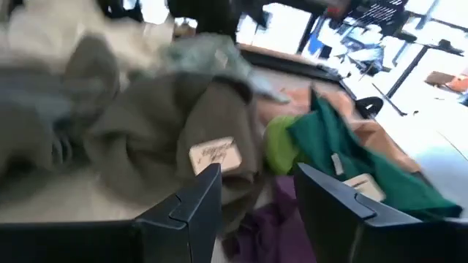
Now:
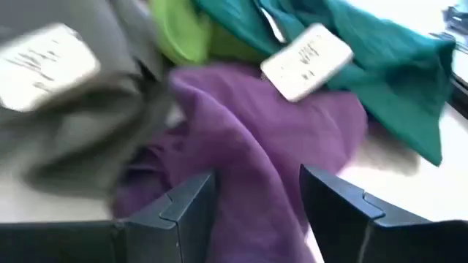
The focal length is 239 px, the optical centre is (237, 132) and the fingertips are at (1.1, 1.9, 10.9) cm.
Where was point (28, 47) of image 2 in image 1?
[213, 145]
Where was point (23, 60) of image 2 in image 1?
[208, 152]
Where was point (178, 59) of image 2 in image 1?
[276, 169]
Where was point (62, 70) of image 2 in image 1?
[222, 161]
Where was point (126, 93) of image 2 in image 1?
[248, 181]
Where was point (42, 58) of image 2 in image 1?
[216, 152]
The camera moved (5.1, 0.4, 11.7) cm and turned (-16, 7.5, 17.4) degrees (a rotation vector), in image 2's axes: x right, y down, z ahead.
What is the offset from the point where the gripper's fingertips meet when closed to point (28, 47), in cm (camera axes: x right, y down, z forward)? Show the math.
In image 1: (213, 145)
Lens distortion: small
Corrected for the turn = (213, 145) rotated by (16, -7.5, -17.4) degrees = (175, 90)
Disparity in x = 175 − 28 = 147 px
Pixels from centre = 175 − 237 = -62 px
Depth = (focal length × move right − pixels from centre × move ahead) / disparity = (239 × 5.1 − (-62) × 11.7) / 147 = (1218.9 − (-725.4)) / 147 = 1944.3 / 147 = 13.2 cm
Right of the camera ≈ -11.7 cm
Down from the camera ≈ -4.8 cm
Offset = (right, down, depth) − fingertips = (-11.7, -4.8, 13.2) − (1.1, 1.9, 10.9) = (-12.8, -6.7, 2.3) cm
If I closed now, would that point be between the fingertips? no
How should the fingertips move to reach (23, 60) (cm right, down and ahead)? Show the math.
In image 1: (208, 152)
Lens distortion: small
Corrected for the turn = (208, 152) rotated by (16, -7.5, -17.4) degrees = (173, 98)
Disparity in x = 173 − 23 = 150 px
Pixels from centre = 173 − 237 = -64 px
Depth = (focal length × move right − pixels from centre × move ahead) / disparity = (239 × 5.1 − (-64) × 11.7) / 150 = (1218.9 − (-748.8)) / 150 = 1967.7 / 150 = 13.1 cm
Right of the camera ≈ -11.9 cm
Down from the camera ≈ -4.0 cm
Offset = (right, down, depth) − fingertips = (-11.9, -4.0, 13.1) − (1.1, 1.9, 10.9) = (-13.0, -5.9, 2.2) cm
If I closed now, would that point be between the fingertips? no
